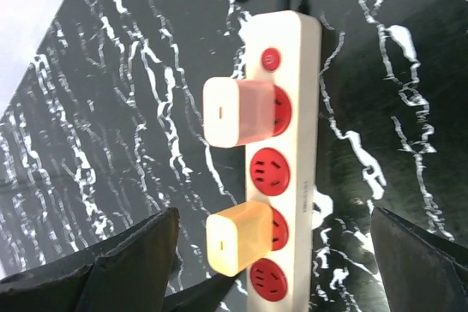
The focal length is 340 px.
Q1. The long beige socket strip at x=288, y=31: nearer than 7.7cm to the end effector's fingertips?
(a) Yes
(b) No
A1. b

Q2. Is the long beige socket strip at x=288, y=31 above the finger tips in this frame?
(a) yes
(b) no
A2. a

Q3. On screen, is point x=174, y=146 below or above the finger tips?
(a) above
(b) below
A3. a

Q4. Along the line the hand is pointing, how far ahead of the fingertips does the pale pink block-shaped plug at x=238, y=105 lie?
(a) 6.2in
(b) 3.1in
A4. b

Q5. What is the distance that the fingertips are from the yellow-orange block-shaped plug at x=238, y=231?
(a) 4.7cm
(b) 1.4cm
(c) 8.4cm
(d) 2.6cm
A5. c

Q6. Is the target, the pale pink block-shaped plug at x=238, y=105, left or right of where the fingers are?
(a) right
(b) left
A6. b

